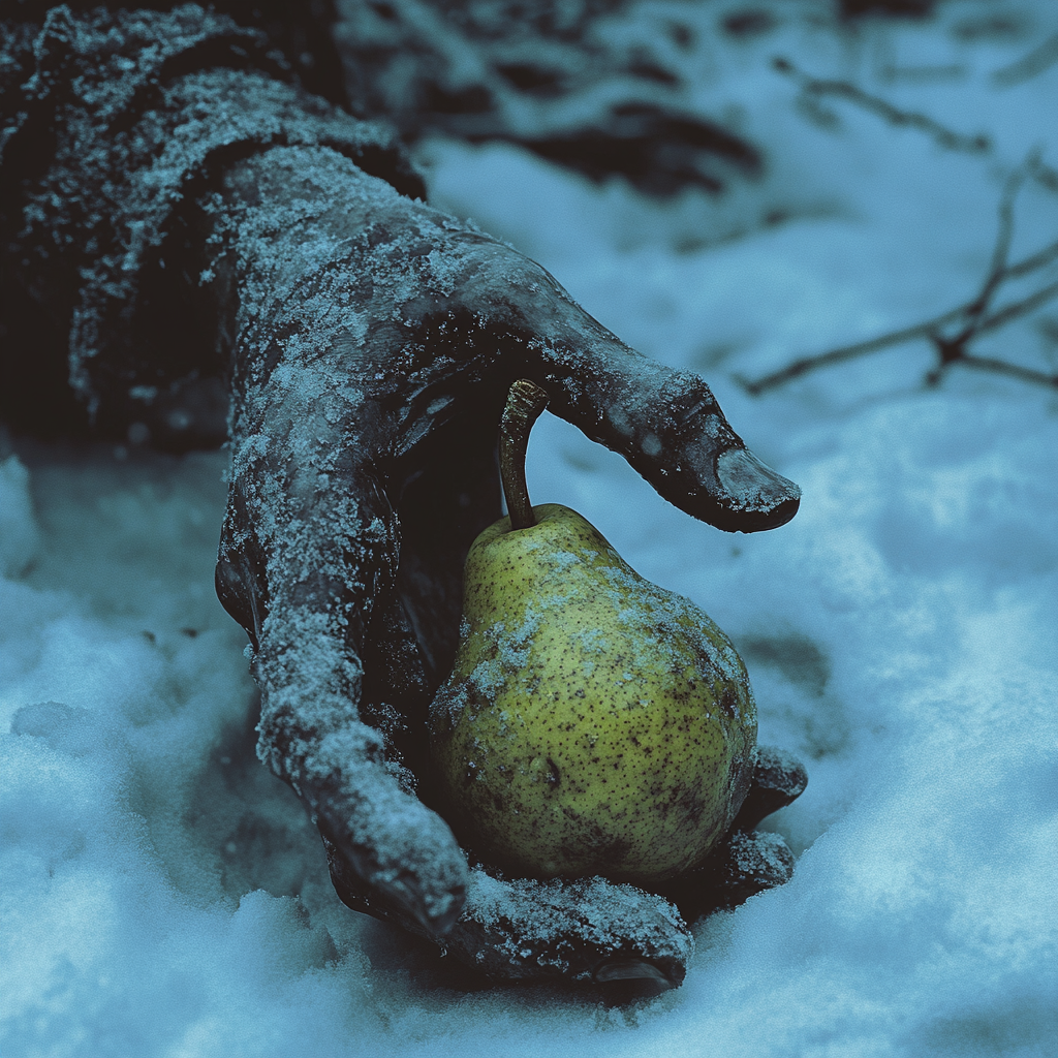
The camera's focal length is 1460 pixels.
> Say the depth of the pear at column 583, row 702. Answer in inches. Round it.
Around 12 in.
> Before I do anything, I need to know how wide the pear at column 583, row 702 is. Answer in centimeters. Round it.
7 cm or so.
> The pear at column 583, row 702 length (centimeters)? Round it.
Probably 11 cm.
